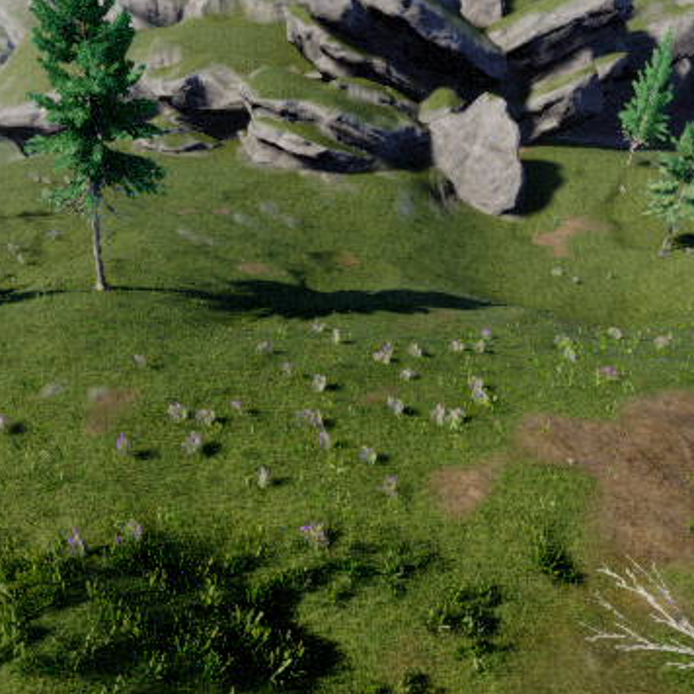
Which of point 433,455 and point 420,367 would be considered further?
point 420,367

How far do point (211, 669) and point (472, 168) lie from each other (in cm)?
4599

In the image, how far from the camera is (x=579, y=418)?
1989 centimetres

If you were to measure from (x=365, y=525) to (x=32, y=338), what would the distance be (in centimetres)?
1510

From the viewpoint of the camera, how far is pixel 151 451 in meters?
18.2

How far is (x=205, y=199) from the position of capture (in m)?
41.4

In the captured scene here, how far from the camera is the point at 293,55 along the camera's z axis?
53.9m

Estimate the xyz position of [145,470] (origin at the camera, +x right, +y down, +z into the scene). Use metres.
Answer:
(-5.73, 3.48, 17.43)

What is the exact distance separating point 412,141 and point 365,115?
5.44 metres

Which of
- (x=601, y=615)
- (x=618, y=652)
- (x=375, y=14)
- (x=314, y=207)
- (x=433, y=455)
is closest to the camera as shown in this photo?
(x=618, y=652)

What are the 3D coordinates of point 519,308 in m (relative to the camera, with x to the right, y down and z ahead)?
(9.35, -2.15, 34.85)

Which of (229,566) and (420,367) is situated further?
(420,367)

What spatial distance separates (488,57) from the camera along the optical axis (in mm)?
52487

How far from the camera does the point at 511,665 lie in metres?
12.9

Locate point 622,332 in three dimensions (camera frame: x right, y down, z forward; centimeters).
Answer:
(1466, -86, 3452)

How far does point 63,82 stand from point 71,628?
18.9 metres

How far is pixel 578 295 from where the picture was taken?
4152cm

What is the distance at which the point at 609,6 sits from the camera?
51.7 meters

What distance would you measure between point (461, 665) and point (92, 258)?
89.3ft

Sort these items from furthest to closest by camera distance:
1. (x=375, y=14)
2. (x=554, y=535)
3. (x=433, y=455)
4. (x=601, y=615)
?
(x=375, y=14), (x=433, y=455), (x=554, y=535), (x=601, y=615)

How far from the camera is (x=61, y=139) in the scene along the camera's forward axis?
24.6 meters

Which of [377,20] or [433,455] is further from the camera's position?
[377,20]

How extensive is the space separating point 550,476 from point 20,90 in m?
54.9
